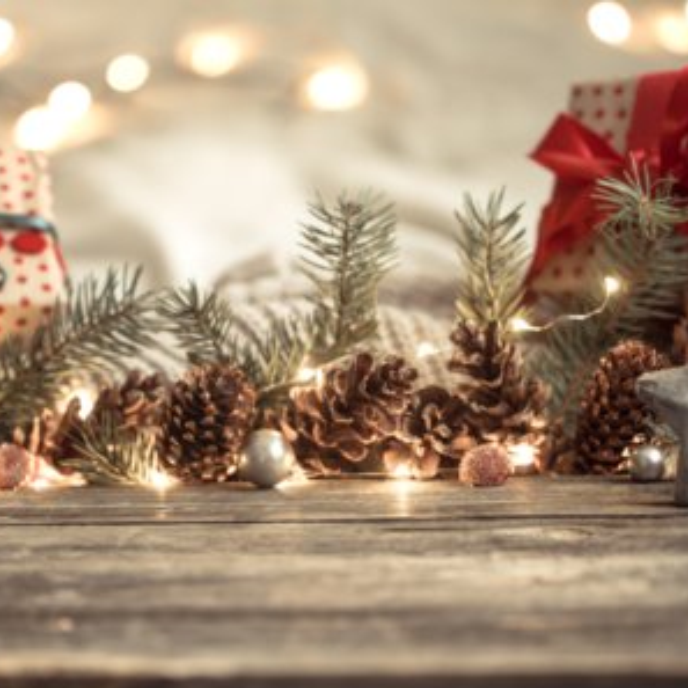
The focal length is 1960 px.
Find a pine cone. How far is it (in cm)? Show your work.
Position in the image: (615, 406)
Endpoints: (589, 471), (638, 341)
Size in pixels = √((638 - 589)² + (471 - 341)²) = 139 px
True size ≈ 5.8 cm
Depth = focal length × true size / size in pixels = 1960 × 5.8 / 139 = 81.8 cm
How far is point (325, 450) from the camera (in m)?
0.83
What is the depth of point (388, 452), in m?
0.82
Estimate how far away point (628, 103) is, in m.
0.94
